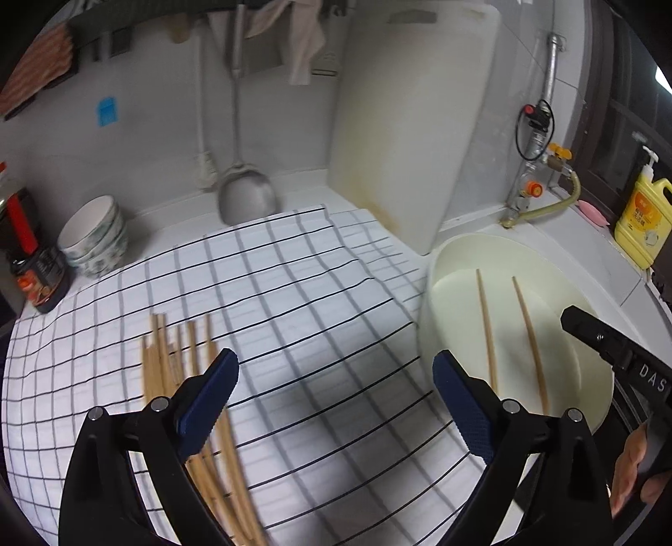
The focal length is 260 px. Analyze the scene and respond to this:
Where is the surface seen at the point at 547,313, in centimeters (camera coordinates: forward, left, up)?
(29.1, -32.0, -5.0)

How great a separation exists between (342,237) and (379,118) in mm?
205

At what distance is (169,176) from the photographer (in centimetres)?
34.4

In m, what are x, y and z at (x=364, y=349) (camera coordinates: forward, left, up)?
(0.262, -0.030, -0.072)

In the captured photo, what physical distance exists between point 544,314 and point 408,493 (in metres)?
0.31

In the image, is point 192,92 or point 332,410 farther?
point 192,92

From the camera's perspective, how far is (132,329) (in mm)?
237

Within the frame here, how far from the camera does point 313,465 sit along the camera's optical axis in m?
0.17

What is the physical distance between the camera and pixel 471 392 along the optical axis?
0.08m

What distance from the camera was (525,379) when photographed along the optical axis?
0.717 ft

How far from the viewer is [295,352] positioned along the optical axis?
25.4 centimetres

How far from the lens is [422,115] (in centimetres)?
28.5

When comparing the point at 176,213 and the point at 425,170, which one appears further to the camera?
the point at 176,213

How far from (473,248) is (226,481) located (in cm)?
38.5

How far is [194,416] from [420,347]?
0.23m

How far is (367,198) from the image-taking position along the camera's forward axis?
1.445ft

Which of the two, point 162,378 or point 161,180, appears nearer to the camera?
point 162,378

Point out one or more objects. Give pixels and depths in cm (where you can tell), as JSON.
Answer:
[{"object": "basin", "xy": [424, 336]}, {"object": "ladle", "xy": [245, 197], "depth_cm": 35.7}, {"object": "yellow soap bottle", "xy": [642, 214]}, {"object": "white cutting board", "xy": [403, 138], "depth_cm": 32.8}, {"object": "checked cloth", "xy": [294, 294], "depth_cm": 30.5}, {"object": "tap hose", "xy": [546, 205], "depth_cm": 42.1}]
